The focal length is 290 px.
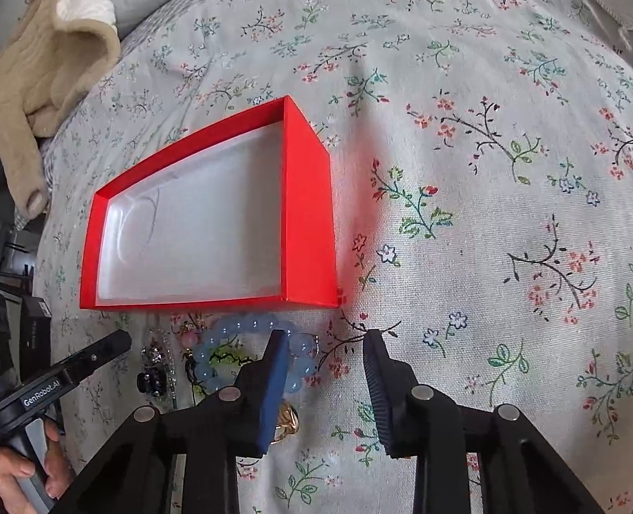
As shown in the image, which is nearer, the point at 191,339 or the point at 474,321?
the point at 474,321

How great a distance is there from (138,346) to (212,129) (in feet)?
0.629

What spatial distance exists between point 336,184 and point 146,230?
0.130m

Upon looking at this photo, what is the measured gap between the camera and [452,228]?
5.22 inches

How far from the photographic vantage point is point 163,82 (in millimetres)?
314

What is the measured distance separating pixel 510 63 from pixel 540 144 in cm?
6.9

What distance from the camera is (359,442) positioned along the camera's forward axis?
126mm

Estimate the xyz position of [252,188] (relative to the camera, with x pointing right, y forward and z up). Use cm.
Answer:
(-3.2, 13.8, 3.4)

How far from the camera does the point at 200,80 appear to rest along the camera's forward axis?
280mm

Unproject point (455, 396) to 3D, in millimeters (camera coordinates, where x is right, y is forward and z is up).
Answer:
(65, 115, -66)

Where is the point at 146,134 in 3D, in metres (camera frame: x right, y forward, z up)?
(-0.209, 0.289, 0.150)

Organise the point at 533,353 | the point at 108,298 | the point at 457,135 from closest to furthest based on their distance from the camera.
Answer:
the point at 533,353 < the point at 457,135 < the point at 108,298

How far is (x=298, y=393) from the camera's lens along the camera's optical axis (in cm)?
14.6

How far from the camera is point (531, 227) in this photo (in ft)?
0.379

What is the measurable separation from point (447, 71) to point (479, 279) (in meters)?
0.137

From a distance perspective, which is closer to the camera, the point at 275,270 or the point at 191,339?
the point at 275,270

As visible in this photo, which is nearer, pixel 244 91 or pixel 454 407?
pixel 454 407

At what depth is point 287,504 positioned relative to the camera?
0.127 m

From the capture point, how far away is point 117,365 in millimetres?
221

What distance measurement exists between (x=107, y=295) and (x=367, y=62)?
0.832ft

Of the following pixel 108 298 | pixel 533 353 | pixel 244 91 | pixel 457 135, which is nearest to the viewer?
pixel 533 353

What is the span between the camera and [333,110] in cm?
17.5

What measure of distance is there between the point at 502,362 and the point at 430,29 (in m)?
0.240
